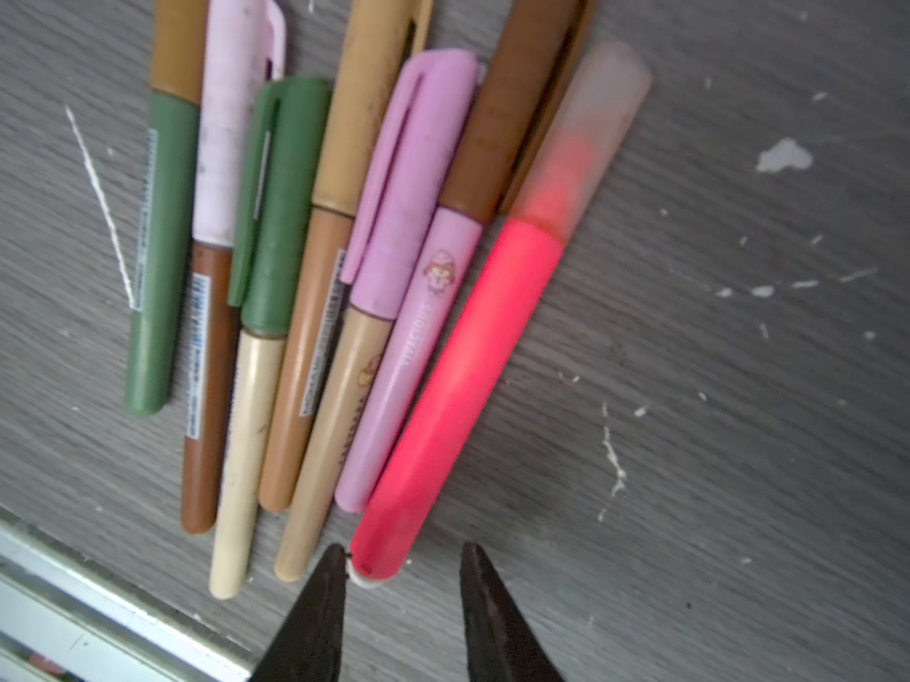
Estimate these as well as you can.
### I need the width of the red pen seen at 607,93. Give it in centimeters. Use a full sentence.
The width of the red pen seen at 607,93 is 1.5 cm.

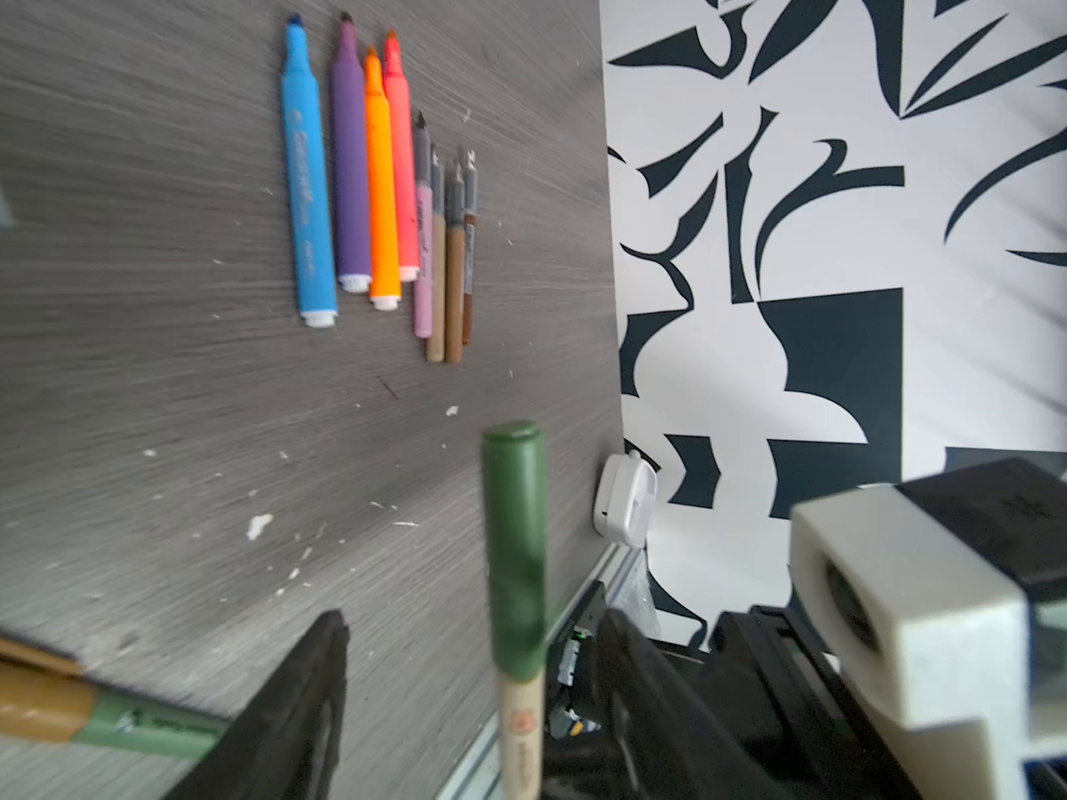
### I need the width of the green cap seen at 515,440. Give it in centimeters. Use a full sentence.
The width of the green cap seen at 515,440 is 1.2 cm.

